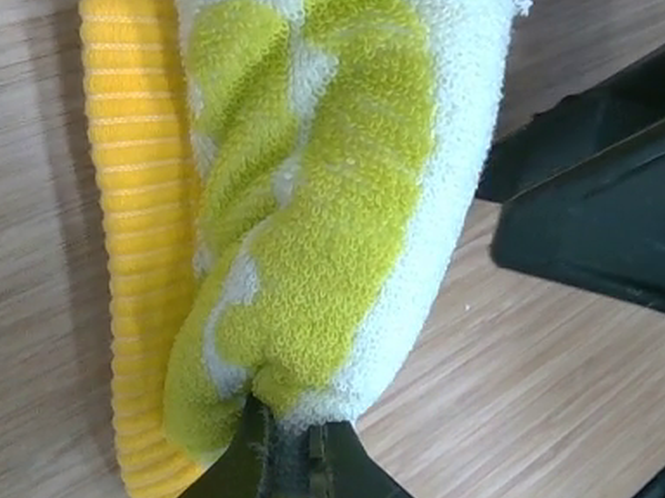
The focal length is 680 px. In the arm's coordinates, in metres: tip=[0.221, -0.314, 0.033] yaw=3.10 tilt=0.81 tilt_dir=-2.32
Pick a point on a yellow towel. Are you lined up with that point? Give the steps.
Yellow towel: pixel (148, 184)
Where the gripper would land if lowered vertically: (240, 375)
Gap right in the image ≈ -0.023 m
Gap up in the image ≈ 0.048 m
Image right, in the arm's axes = (cos(yaw), sin(yaw)) = (cos(3.10), sin(3.10)) = (-0.999, 0.042)
Image up, in the arm's axes = (-sin(yaw), cos(yaw)) = (-0.042, -0.999)
Move = gap right * image right + gap up * image up = -0.023 * (-0.999, 0.042) + 0.048 * (-0.042, -0.999) = (0.021, -0.049) m
Goal = tip + move = (0.221, -0.314) + (0.021, -0.049) = (0.242, -0.363) m
Distance to move = sqrt(0.021^2 + (-0.049)^2) = 0.053 m
Lined up (within 0.02 m)? 0.053 >= 0.02, so no
